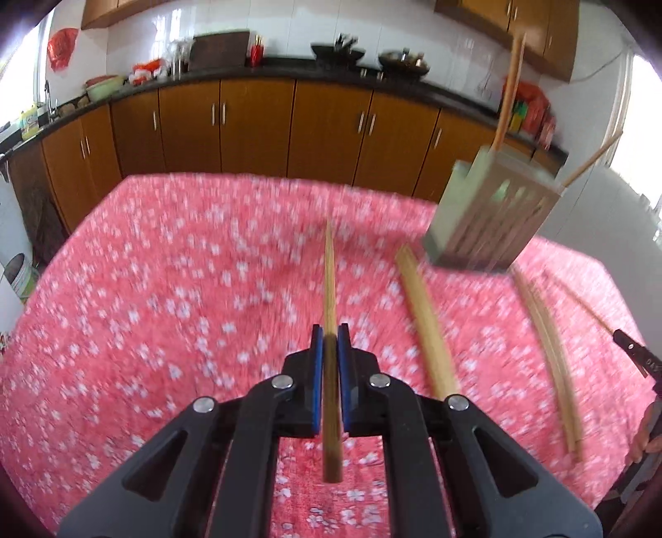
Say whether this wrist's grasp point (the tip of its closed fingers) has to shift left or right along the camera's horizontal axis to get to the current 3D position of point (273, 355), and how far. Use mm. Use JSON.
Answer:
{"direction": "left", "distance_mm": 41}

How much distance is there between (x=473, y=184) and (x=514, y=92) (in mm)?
101

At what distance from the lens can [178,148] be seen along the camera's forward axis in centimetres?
115.1

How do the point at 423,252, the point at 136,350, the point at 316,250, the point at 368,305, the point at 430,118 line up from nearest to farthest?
the point at 136,350 < the point at 368,305 < the point at 316,250 < the point at 423,252 < the point at 430,118

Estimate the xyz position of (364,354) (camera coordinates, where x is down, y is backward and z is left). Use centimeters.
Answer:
(3.3, -9.7, -1.4)

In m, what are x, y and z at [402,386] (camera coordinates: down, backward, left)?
(0.038, -0.074, -0.024)

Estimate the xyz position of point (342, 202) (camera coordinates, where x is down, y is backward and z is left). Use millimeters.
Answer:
(-92, -337, -17)

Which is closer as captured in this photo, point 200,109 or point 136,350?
point 136,350

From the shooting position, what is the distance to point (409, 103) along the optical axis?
3.499 feet

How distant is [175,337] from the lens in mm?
167

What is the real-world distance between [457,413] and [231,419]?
7.0 cm

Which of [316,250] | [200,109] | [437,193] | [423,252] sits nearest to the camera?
[316,250]

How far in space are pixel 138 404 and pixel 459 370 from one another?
0.255m

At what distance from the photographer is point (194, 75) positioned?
0.954 m

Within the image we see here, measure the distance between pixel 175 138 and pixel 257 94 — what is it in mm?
542

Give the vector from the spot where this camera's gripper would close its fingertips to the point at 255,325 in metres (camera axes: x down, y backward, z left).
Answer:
(0.008, -0.060, 0.059)

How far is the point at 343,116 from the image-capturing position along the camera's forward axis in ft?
3.695

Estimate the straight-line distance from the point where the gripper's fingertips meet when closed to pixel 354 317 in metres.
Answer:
0.084

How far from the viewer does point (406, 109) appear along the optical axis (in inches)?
42.88

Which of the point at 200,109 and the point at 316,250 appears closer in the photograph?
the point at 316,250

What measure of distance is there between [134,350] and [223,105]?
4.314ft

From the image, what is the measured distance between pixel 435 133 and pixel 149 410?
1.540m

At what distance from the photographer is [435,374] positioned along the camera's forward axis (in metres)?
0.178

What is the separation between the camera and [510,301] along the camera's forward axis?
0.846 feet

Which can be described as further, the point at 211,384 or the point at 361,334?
the point at 361,334

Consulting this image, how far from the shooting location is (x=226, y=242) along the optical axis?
9.82 inches

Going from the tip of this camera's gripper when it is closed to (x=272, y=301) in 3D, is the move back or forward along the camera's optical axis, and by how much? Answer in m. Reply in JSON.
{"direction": "forward", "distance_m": 0.079}
